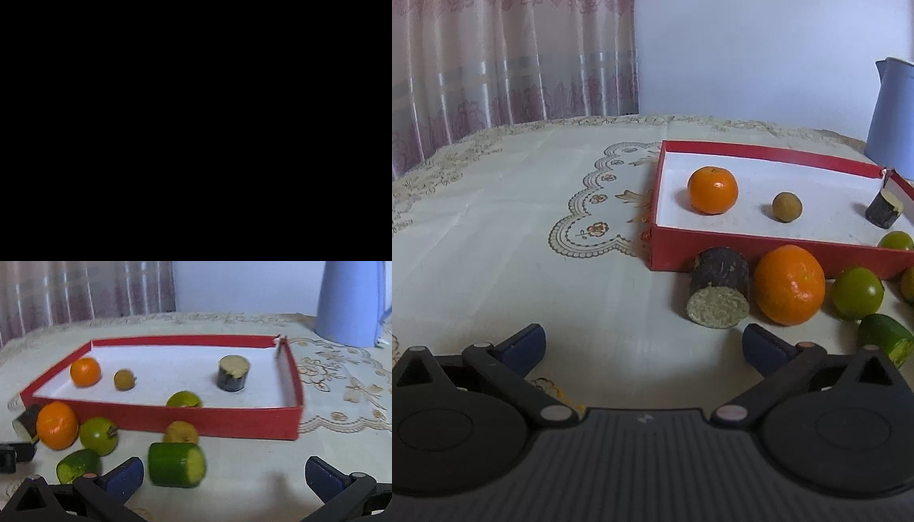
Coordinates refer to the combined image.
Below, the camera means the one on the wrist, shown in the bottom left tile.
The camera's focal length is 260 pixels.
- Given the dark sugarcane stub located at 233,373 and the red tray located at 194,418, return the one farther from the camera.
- The farther one is the dark sugarcane stub.
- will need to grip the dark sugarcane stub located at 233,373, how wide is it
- About 0.032 metres.
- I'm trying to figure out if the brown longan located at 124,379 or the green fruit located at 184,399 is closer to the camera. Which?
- The closer one is the green fruit.
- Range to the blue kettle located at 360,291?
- About 0.408 metres.
